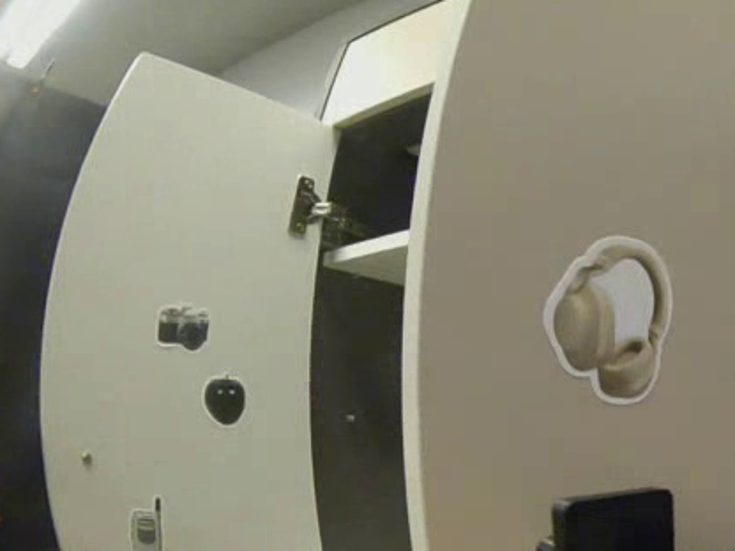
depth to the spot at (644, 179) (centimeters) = 16.6
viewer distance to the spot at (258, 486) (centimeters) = 46.9
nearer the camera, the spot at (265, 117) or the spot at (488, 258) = spot at (488, 258)
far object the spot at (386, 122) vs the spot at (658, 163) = spot at (386, 122)
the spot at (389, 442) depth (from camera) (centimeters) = 59.3
